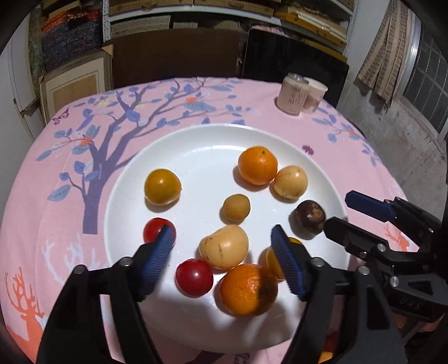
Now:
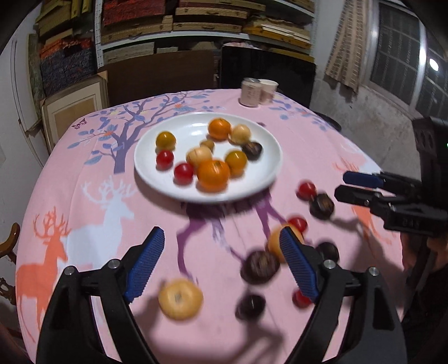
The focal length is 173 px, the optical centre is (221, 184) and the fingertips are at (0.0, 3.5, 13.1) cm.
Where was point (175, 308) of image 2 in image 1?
out of view
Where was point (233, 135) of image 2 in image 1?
[281, 185]
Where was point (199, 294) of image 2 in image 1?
out of view
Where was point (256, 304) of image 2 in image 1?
out of view
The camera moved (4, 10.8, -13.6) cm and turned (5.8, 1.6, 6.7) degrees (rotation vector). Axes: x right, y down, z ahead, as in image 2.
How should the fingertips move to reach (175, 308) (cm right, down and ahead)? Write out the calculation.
In image 1: out of view, so can't triangulate
Depth ~ 12.2 cm
Right of the camera ~ -4.1 cm
Down from the camera ~ 11.2 cm
From the fingertips = (right, down, depth) - fingertips = (-4.1, 11.2, 12.2) - (0.0, 3.5, 13.1) = (-4.1, 7.7, -0.9) cm
If I closed now, would that point be between the fingertips? no
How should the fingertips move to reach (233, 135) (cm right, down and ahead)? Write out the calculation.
In image 1: (281, 185)
Lens distortion: small
Corrected for the turn = (281, 185) rotated by (-5.8, -1.6, -6.7) degrees = (277, 196)
Shift in y = 196 - 135 = 61 px
Pixels from centre = 196 - 184 = 12 px
Depth = (focal length * move down - pixels from centre * move ahead) / shift = (173 * 10.8 - 12 * (-13.6)) / 61 = (1868.4 - (-163.2)) / 61 = 2031.6 / 61 = 33.3 cm
Right of the camera ~ 2.4 cm
Down from the camera ~ -9.7 cm
From the fingertips = (right, down, depth) - fingertips = (2.4, -9.7, 33.3) - (0.0, 3.5, 13.1) = (2.4, -13.2, 20.2) cm
If I closed now, would that point be between the fingertips? no
